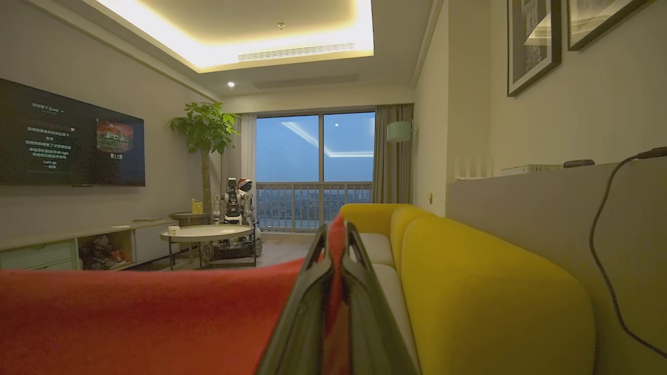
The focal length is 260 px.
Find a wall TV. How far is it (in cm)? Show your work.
Pixel: (68, 137)
Edges: (72, 99), (72, 185)
Span in pixels = 185 - 99 = 86 px
Real span ≈ 73.3 cm
Depth = focal length * real span / span in pixels = 260 * 73.3 / 86 = 221.6 cm
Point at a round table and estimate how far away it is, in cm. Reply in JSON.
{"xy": [208, 233], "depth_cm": 227.1}
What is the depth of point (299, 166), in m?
4.345
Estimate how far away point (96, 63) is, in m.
2.325
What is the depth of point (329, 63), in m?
3.219
